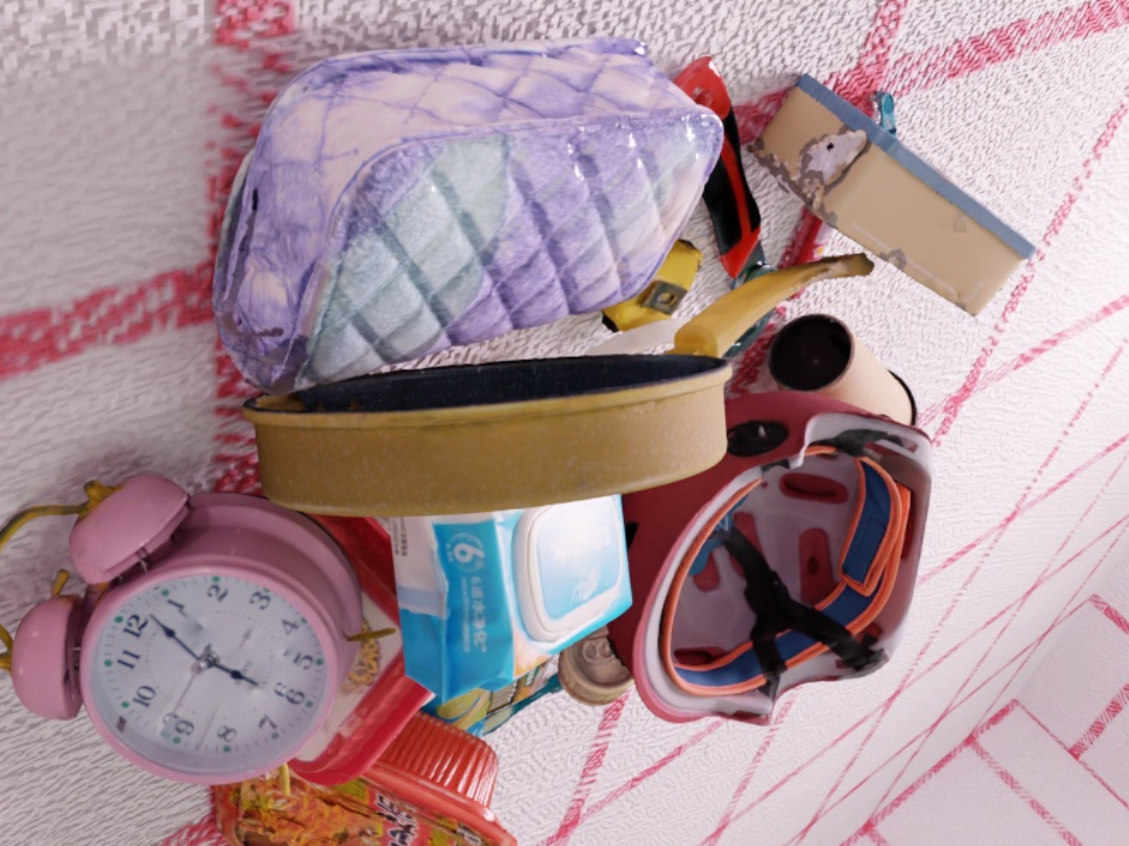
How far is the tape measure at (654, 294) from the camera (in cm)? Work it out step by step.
Edge pixels: (613, 331), (699, 249)
Physical size: about 6.4 cm
Size in the image = sqrt((699 - 613)^2 + (331 - 249)^2) = 119 px
Focal length: about 1290 px
Depth = focal length * physical size / size in the image = 1290 * 6.4 / 119 = 69.4 cm
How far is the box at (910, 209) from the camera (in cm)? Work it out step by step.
Edge pixels: (774, 114), (1001, 289)
Physical size: about 16.0 cm
Size in the image = sqrt((1001 - 774)^2 + (289 - 114)^2) = 287 px
Depth = focal length * physical size / size in the image = 1290 * 16.0 / 287 = 71.9 cm
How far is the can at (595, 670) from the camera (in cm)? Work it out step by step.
Edge pixels: (576, 642), (609, 703)
Physical size: about 5.1 cm
Size in the image = sqrt((609 - 576)^2 + (703 - 642)^2) = 69 px
Depth = focal length * physical size / size in the image = 1290 * 5.1 / 69 = 95.3 cm
